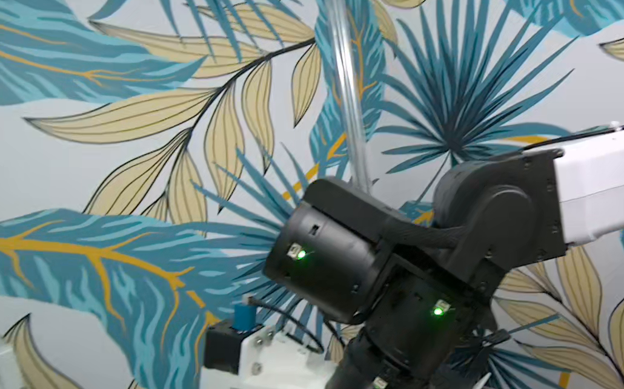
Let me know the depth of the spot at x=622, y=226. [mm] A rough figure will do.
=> Around 208 millimetres.
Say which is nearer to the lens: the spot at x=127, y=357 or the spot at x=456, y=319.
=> The spot at x=456, y=319.
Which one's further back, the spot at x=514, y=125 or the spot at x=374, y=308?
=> The spot at x=514, y=125.
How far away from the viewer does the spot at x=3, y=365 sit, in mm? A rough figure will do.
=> Around 365 millimetres.
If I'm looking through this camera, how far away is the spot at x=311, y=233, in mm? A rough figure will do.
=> Around 228 millimetres.
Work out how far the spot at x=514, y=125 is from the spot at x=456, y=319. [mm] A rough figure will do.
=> Around 567 millimetres.
